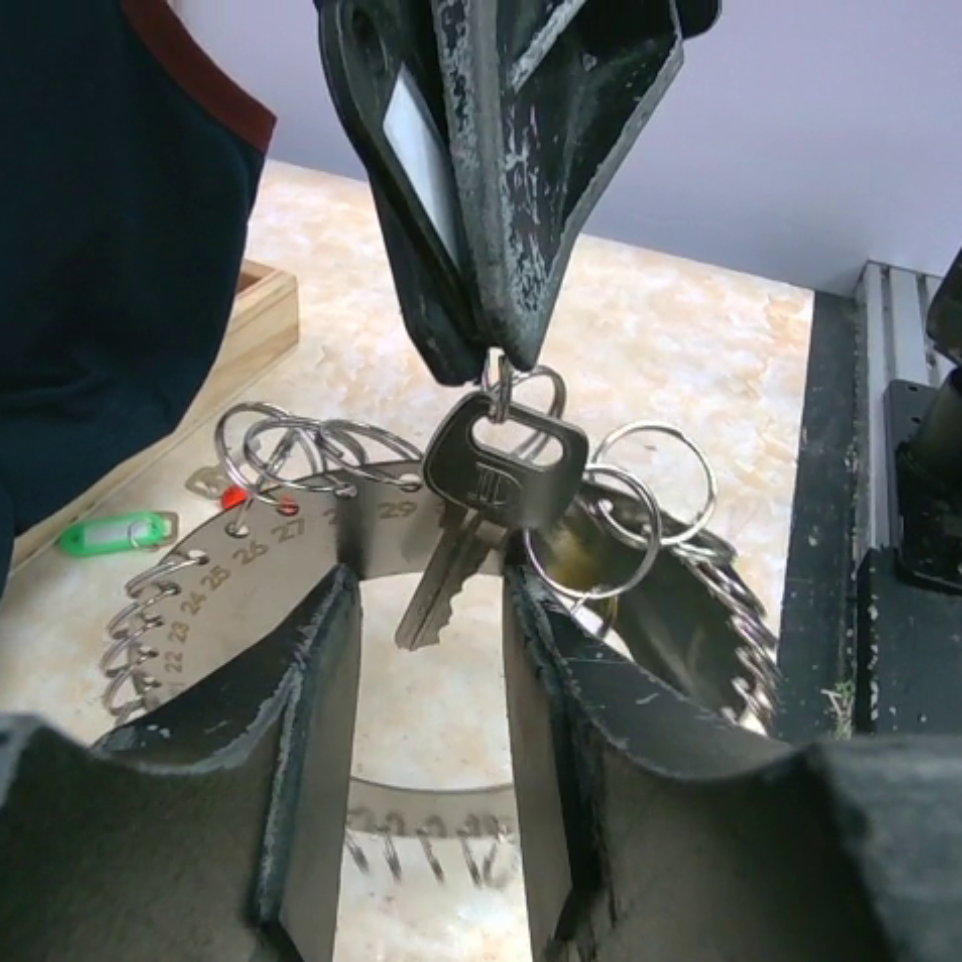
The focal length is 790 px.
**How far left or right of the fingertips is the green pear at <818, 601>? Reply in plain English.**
I can't tell, because I don't see any green pear.

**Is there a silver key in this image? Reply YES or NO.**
YES.

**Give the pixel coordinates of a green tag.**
<117, 533>

